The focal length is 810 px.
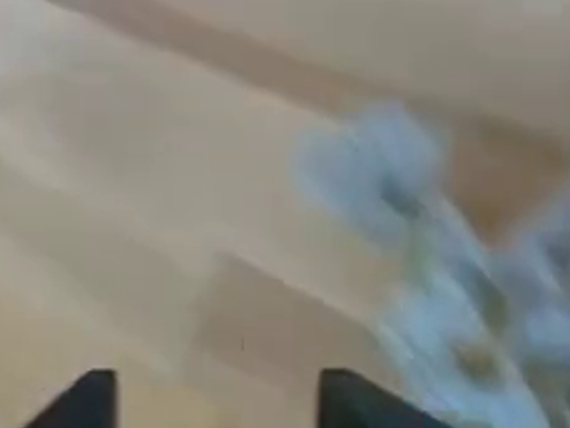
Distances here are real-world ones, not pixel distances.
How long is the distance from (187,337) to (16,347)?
0.219ft

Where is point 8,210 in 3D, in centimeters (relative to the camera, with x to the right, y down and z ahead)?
(-8.6, -0.1, 24.3)

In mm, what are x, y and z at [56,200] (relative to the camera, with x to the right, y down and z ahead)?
(-69, -4, 235)

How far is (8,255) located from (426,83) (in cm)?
13.8

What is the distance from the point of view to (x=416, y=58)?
18.7 cm

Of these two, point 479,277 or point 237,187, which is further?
point 237,187

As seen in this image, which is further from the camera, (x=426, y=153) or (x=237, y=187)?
(x=237, y=187)

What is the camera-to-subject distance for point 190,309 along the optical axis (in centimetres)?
22.1

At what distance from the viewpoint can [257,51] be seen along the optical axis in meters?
0.202

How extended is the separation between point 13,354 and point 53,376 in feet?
0.057

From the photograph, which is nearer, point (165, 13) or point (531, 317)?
point (531, 317)

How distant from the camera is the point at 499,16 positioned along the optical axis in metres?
0.179

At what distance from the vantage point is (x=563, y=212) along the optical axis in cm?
18.0

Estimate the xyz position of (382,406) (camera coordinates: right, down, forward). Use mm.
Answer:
(11, 22, 94)

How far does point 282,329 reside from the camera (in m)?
0.211

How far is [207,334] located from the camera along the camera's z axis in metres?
0.220

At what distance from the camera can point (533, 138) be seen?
0.180 meters

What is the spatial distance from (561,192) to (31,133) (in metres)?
0.145

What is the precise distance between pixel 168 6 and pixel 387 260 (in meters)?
0.085

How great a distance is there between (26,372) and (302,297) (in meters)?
0.103

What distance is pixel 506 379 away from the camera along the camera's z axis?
0.621 ft
